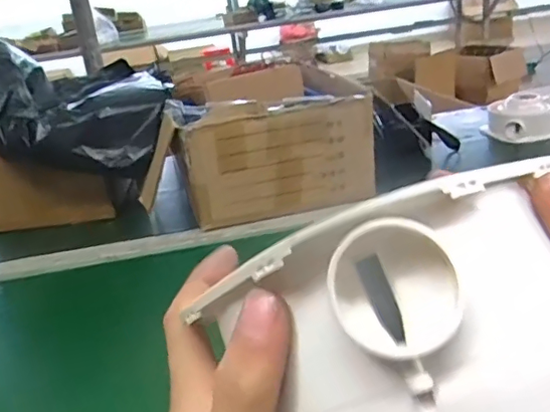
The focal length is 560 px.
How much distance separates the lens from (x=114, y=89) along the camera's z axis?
0.86 m

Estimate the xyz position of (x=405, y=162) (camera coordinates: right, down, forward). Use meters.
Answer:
(0.251, -0.084, 1.095)

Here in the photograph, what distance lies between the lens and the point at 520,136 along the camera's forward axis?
105.8 centimetres

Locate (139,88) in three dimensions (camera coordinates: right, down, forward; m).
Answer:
(-0.214, -0.185, 0.878)

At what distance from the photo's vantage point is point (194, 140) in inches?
31.25

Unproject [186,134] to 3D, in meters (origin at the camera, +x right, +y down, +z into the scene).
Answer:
(-0.125, -0.102, 0.789)

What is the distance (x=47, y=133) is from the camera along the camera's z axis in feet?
2.52

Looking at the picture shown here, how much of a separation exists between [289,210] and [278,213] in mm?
22

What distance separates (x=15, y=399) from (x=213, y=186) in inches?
20.79

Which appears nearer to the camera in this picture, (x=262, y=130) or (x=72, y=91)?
(x=262, y=130)

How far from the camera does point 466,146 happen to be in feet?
3.51

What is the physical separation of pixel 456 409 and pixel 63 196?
0.84 m

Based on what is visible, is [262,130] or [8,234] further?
[8,234]

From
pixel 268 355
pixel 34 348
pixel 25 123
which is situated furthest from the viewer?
pixel 34 348

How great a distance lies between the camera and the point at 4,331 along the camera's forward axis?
956mm

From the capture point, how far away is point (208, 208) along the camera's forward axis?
84.0 centimetres

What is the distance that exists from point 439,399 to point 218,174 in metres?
0.68

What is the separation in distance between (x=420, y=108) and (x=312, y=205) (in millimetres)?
372

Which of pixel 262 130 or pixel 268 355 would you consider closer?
pixel 268 355

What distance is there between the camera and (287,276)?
6.81 inches

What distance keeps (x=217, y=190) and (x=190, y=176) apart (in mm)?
45

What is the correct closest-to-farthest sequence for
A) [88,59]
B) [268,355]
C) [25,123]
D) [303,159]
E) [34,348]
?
[268,355] → [25,123] → [303,159] → [34,348] → [88,59]

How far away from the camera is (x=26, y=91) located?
0.80m
